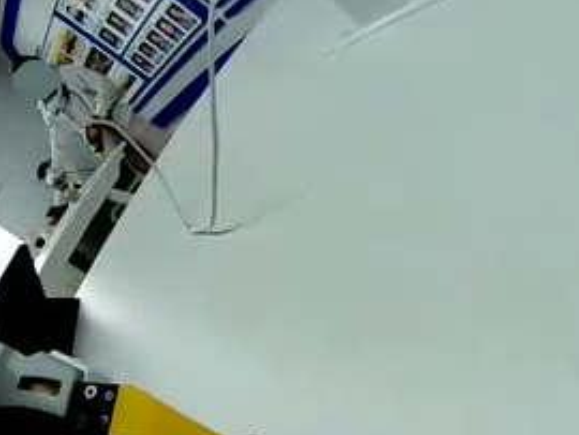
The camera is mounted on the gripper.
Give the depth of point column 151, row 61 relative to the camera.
121.7 in
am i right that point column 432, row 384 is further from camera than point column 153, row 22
No
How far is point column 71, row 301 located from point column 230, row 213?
15.1 in
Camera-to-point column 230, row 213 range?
13.2 in
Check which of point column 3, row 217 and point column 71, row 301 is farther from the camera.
Point column 3, row 217
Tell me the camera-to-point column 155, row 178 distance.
26.3 in
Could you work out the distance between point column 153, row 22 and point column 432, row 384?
122.6 in
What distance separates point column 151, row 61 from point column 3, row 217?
79.0 in
